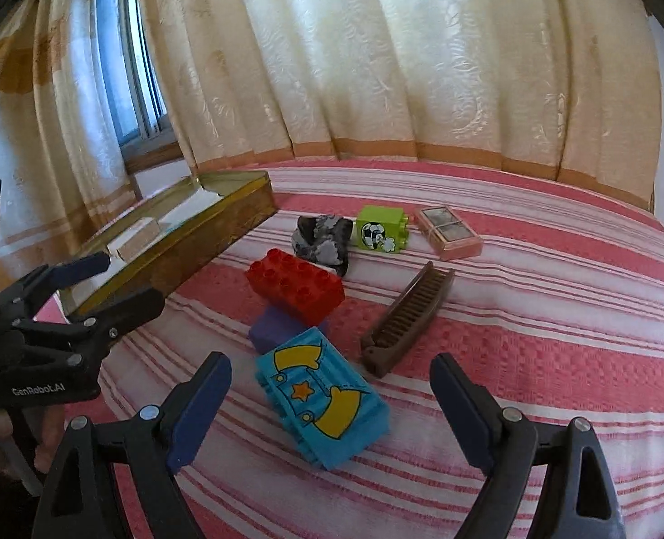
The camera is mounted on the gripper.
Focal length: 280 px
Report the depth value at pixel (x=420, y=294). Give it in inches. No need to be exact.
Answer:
Roughly 7 inches.
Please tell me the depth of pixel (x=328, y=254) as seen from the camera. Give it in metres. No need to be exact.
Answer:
Roughly 0.21 metres.
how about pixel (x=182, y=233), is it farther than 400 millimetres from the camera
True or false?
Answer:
false
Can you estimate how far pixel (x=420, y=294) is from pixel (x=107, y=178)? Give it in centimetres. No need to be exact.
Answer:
Straight line: 109 centimetres.
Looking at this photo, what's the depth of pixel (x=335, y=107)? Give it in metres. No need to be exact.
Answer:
0.46 metres from the camera.
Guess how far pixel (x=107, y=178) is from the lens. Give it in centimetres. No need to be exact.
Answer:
73 centimetres.
